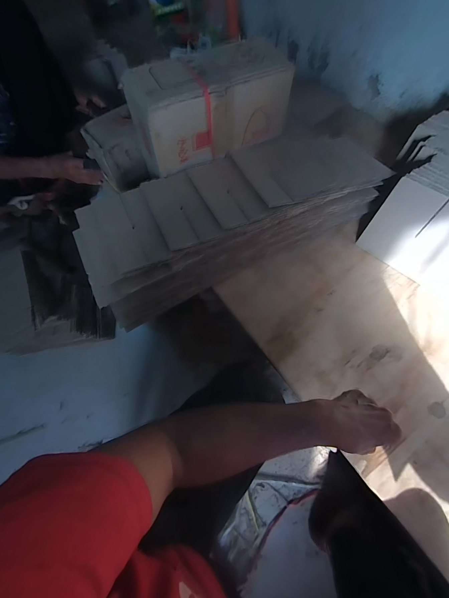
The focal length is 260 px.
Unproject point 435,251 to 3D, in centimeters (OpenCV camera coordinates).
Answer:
(41.8, -9.4, 51.0)

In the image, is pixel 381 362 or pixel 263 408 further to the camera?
pixel 381 362

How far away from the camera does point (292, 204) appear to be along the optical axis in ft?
1.551

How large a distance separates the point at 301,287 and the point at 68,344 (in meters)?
0.723

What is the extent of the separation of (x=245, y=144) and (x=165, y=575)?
25.09 inches

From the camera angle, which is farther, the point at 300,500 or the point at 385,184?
the point at 300,500

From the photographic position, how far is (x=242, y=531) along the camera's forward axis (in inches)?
25.49

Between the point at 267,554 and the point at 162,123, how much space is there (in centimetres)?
96.0

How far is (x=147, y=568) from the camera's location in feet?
0.707

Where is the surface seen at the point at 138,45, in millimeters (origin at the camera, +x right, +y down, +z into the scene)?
(-441, -1294, 1315)

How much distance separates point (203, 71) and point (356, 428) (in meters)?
0.582

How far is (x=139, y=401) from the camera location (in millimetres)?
802

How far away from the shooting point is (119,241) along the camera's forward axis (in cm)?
45.1

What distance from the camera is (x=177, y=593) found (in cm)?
19.6

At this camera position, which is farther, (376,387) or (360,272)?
(360,272)

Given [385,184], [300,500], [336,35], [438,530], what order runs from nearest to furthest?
1. [438,530]
2. [385,184]
3. [300,500]
4. [336,35]

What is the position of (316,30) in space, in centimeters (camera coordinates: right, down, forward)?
(28.4, -83.1, 79.6)

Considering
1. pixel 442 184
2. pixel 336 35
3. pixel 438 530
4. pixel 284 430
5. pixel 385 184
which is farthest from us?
pixel 336 35

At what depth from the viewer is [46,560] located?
13.8 cm

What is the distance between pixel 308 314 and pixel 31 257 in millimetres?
811

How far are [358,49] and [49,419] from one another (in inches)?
56.75

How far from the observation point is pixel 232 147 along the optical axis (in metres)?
0.517

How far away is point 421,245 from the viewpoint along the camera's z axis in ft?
1.713
